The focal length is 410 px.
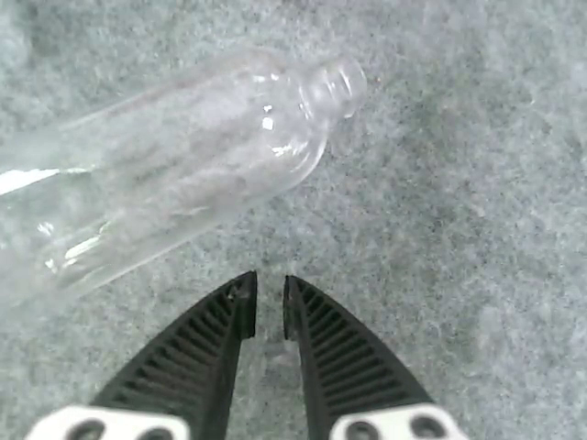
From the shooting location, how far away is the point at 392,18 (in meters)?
0.151

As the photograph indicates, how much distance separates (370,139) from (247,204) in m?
0.049

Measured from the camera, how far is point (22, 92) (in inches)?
5.08

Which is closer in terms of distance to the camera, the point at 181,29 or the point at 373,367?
the point at 373,367

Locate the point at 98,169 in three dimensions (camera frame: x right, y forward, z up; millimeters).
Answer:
(-63, 129, 16)

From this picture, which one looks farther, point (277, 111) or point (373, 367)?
point (277, 111)

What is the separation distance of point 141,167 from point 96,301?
44mm

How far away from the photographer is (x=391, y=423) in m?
0.074

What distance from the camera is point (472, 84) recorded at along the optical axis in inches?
6.11

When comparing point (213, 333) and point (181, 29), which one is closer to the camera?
point (213, 333)

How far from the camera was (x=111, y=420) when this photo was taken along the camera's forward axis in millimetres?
72

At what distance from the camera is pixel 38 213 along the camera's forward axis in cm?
12.4

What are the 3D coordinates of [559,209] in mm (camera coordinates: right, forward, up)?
(98, 158, 4)

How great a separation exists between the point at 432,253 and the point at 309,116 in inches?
2.56

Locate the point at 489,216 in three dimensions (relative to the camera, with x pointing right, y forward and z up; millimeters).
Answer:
(69, 152, 1)

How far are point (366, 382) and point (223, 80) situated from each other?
0.342 feet

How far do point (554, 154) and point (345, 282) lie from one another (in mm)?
96

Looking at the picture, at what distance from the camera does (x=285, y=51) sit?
14.4cm

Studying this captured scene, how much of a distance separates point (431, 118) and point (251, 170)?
69 millimetres

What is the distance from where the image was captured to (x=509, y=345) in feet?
0.493

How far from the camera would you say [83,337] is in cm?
12.7
